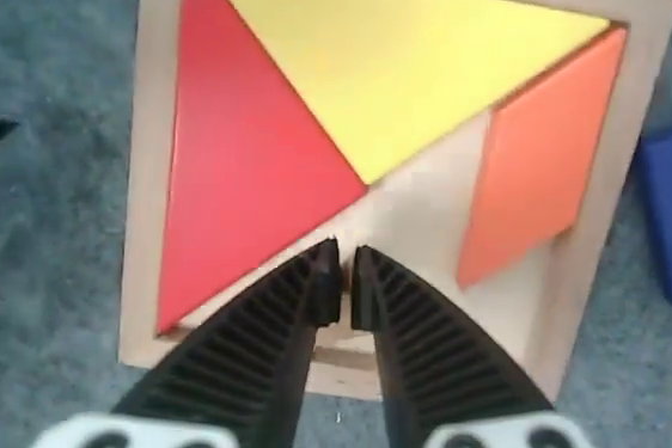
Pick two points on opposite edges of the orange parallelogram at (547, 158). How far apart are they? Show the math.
True size ≈ 2.7 cm
Opposite edges: (484, 141), (589, 170)
Size in pixels = √((589 − 484)² + (170 − 141)²) = 109 px
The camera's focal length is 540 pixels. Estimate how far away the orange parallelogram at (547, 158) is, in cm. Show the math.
Depth = focal length × true size ÷ size in pixels = 540 × 2.7 ÷ 109 = 13.4 cm
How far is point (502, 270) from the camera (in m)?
0.15
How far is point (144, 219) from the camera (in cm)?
13.7
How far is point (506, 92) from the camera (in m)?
0.13
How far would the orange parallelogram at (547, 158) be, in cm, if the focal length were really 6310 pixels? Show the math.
Depth = focal length × true size ÷ size in pixels = 6310 × 2.7 ÷ 109 = 156.3 cm
